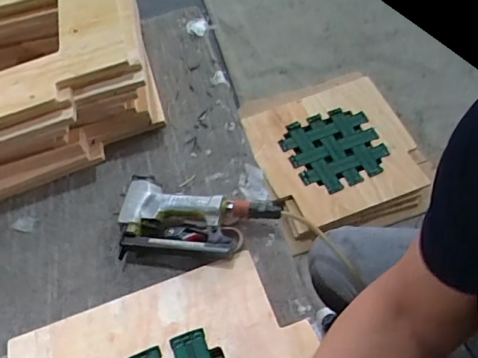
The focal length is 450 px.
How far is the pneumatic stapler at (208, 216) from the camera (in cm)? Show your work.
Endpoints: (117, 219), (281, 214)
Physical size ≈ 25.9 cm
Size in the image = √((281 − 117)² + (219 − 214)²) = 164 px
Depth = focal length × physical size / size in the image = 450 × 25.9 / 164 = 71.1 cm
